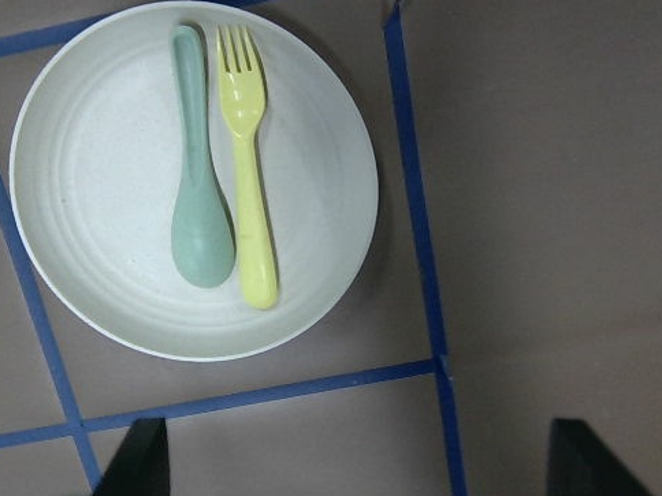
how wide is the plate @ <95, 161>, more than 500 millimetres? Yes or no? no
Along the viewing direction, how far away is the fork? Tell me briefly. Looking through the camera, the fork is about 345 millimetres away.
